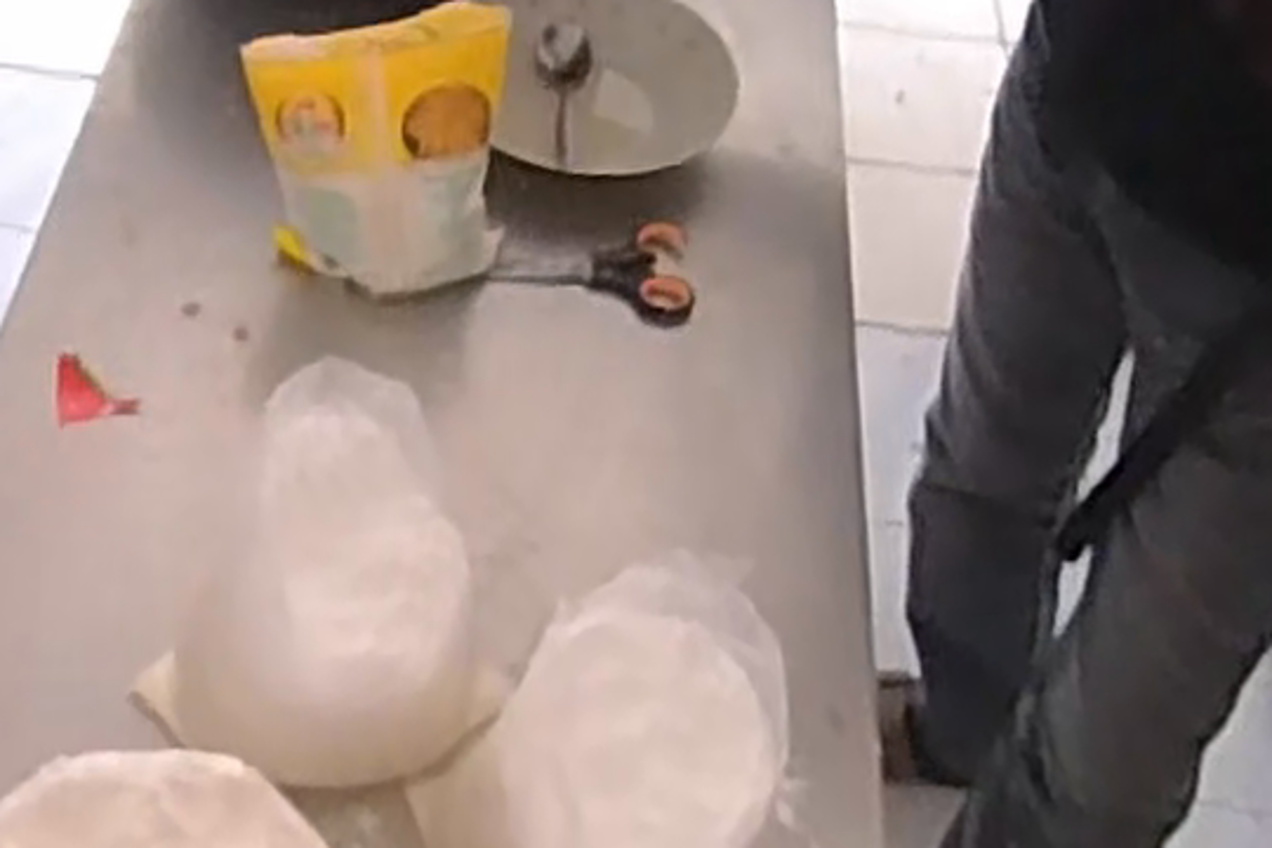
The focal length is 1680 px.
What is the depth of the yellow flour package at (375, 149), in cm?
97.4
